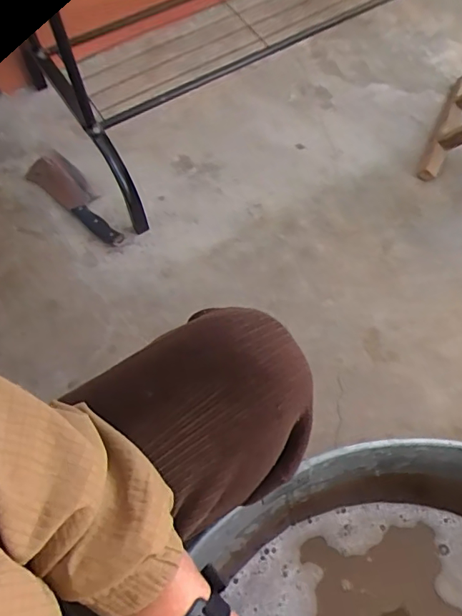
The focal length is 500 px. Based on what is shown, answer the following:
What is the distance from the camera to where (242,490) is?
1.301ft

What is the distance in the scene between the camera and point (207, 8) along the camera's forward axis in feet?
3.849

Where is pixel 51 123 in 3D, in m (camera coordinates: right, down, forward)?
(-0.406, -0.416, 1.120)

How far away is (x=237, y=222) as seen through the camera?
3.247 feet

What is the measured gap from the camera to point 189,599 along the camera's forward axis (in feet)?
1.152

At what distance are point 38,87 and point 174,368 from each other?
3.529ft

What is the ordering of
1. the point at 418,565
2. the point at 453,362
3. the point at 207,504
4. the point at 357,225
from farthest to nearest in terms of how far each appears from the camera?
1. the point at 357,225
2. the point at 453,362
3. the point at 418,565
4. the point at 207,504

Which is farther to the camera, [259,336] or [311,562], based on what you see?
[311,562]

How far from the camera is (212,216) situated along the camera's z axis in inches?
39.02

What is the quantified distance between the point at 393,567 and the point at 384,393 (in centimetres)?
26.3

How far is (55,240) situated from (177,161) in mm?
304

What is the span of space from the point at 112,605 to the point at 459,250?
2.697 feet

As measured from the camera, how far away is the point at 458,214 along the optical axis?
928 mm

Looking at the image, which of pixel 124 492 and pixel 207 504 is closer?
pixel 124 492

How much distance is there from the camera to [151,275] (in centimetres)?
94.2

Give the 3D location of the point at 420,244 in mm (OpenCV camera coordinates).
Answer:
(360, -120, 944)

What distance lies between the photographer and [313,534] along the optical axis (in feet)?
2.163

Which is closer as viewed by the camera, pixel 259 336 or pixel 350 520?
pixel 259 336

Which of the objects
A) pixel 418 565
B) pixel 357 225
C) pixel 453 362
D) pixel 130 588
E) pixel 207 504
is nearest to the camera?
pixel 130 588

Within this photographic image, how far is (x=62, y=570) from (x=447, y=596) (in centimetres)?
52.1

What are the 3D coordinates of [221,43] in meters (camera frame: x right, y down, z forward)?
(-0.021, -0.570, 1.071)

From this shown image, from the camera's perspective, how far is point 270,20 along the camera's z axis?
1041 millimetres

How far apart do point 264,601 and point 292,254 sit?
0.572 metres
